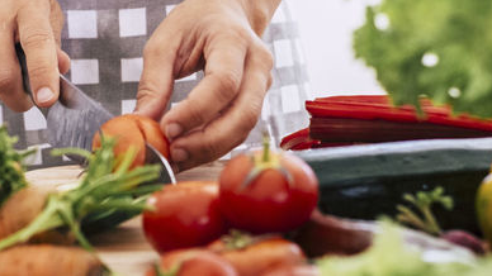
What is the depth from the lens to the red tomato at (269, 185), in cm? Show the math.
Edges: (218, 190), (319, 191)
True span across the line of sight ≈ 9.5 cm
Span in the image = √((319 − 218)² + (191 − 190)²) = 101 px
Focal length ≈ 920 px
Depth = focal length × true span ÷ span in the image = 920 × 9.5 ÷ 101 = 86.5 cm
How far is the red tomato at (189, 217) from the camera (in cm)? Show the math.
Edges: (142, 225), (218, 208)
True span across the line of sight ≈ 7.9 cm
Span in the image = √((218 − 142)² + (225 − 208)²) = 78 px
Depth = focal length × true span ÷ span in the image = 920 × 7.9 ÷ 78 = 93.2 cm
